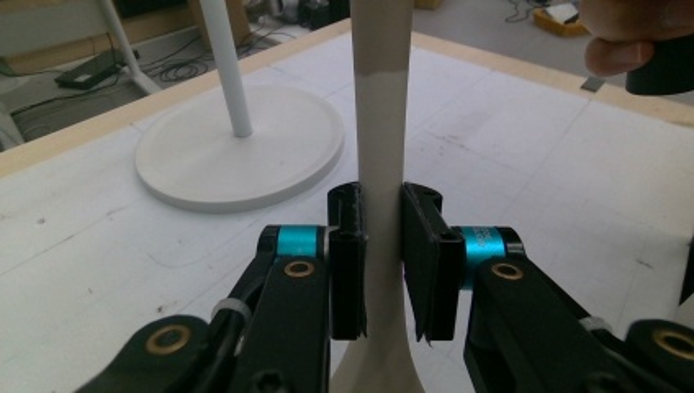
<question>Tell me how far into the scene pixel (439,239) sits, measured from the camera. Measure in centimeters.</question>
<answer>7.1</answer>
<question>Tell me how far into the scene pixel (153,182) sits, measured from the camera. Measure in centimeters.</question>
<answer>31.6</answer>
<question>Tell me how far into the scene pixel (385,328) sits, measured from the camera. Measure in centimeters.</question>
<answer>10.5</answer>
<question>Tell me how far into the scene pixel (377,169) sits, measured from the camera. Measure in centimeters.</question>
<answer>9.4</answer>
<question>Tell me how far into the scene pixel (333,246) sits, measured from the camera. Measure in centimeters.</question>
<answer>7.3</answer>
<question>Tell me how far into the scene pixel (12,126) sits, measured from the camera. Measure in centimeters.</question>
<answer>151.2</answer>
